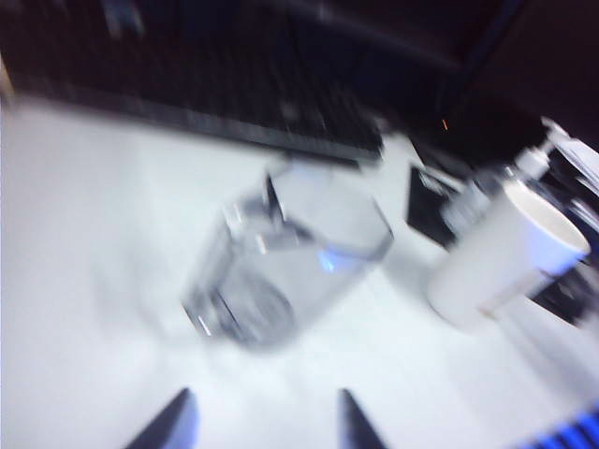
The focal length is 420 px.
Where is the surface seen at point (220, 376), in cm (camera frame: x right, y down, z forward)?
(-4.9, 8.6, 24.2)

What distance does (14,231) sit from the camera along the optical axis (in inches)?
9.79

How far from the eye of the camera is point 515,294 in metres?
0.361

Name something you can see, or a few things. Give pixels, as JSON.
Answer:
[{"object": "transparent plastic cup", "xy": [280, 272]}]

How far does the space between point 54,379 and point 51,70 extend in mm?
258

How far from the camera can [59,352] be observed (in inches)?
8.27

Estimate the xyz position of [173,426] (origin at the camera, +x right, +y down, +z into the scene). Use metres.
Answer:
(-0.025, 0.038, 0.081)

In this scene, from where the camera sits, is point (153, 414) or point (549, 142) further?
point (549, 142)

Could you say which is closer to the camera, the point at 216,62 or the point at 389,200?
the point at 216,62

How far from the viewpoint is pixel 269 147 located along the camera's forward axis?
0.478 m

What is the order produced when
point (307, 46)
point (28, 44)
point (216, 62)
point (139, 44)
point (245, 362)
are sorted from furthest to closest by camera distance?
1. point (307, 46)
2. point (216, 62)
3. point (139, 44)
4. point (28, 44)
5. point (245, 362)

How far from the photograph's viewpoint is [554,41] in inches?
25.19

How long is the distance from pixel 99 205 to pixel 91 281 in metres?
0.069

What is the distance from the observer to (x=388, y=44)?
22.36 inches

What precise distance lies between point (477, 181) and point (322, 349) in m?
0.327

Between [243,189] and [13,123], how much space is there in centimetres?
18.2

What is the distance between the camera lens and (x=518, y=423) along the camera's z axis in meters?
0.334

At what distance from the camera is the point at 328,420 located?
0.254 m
